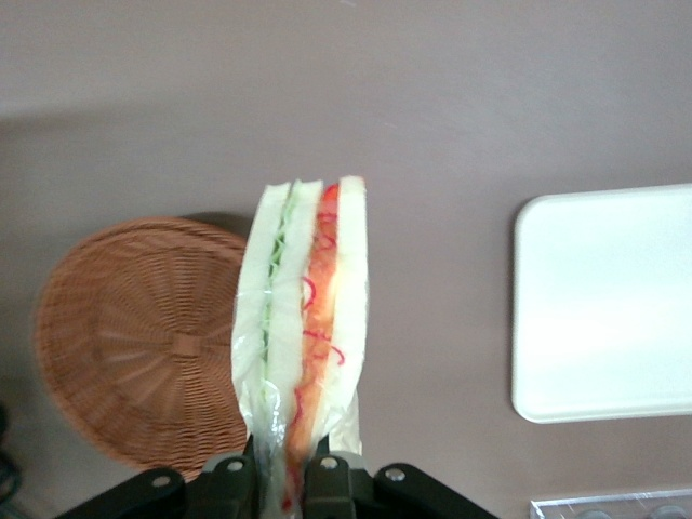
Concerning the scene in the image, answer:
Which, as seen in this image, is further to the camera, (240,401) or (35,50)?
(35,50)

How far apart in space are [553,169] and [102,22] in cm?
48.0

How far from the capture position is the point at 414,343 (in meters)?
0.485

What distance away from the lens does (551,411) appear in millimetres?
498

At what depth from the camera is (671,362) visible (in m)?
0.486

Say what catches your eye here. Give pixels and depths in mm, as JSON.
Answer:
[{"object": "sandwich", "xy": [305, 336], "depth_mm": 141}, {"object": "basket", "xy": [135, 341], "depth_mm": 469}]

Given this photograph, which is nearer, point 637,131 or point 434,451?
point 637,131

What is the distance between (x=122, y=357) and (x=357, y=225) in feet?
1.371

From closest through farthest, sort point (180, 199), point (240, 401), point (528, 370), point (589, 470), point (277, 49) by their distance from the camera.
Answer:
point (240, 401) → point (277, 49) → point (180, 199) → point (528, 370) → point (589, 470)

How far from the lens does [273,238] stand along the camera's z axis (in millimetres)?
169

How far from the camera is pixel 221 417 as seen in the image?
1.616 feet

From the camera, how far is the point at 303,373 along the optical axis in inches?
5.35

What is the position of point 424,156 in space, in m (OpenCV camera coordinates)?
(0.079, -0.114, 0.438)

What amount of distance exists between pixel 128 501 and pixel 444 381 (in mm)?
440

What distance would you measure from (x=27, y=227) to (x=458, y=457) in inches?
22.28

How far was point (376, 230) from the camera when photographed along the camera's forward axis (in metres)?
0.456

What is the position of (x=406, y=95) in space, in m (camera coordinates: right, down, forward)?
(0.058, -0.172, 0.425)

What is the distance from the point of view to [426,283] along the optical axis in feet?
1.539
